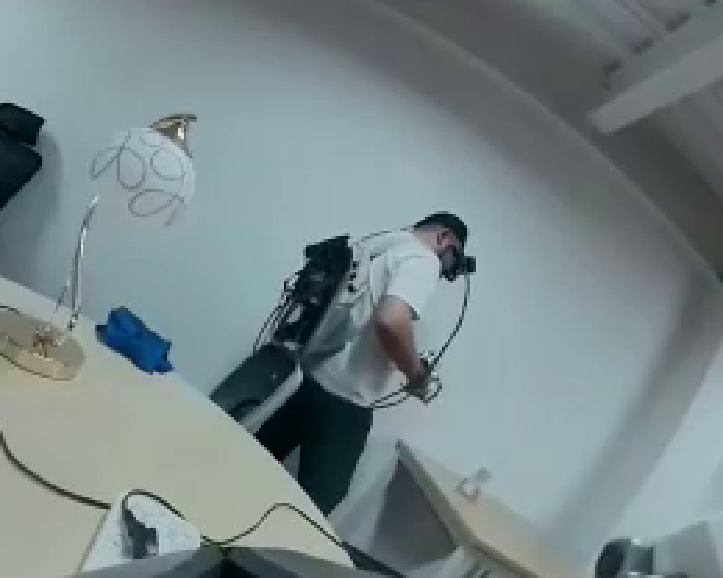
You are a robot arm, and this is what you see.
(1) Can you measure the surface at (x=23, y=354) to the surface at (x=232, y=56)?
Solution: 194 centimetres
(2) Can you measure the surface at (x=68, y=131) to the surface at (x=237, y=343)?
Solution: 139 centimetres
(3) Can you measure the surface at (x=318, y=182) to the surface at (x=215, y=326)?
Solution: 83 centimetres
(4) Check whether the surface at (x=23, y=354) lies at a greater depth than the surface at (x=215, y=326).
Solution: No
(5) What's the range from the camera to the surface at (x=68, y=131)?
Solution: 173 centimetres
